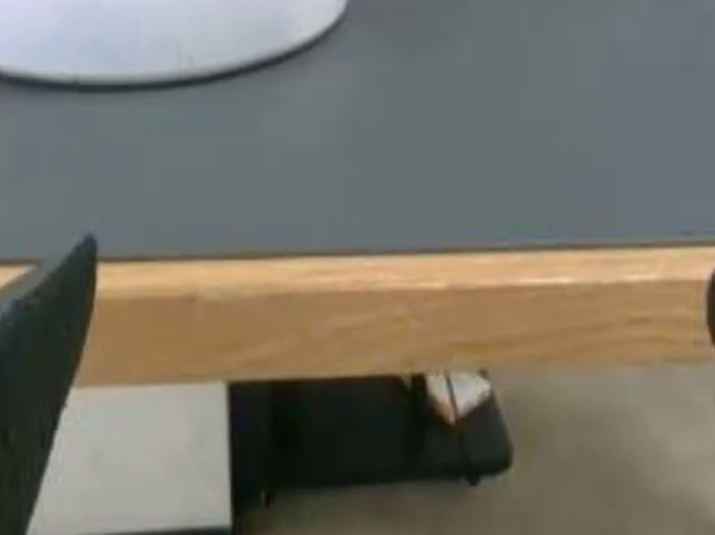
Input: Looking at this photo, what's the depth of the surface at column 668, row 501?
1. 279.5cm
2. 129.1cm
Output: 2. 129.1cm
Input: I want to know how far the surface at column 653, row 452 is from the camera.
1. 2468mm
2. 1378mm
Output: 2. 1378mm
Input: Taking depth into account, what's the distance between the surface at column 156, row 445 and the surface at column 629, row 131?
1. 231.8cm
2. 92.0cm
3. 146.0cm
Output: 2. 92.0cm
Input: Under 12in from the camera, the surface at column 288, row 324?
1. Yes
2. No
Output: 1. Yes
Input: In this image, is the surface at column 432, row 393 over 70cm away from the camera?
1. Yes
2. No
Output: 1. Yes
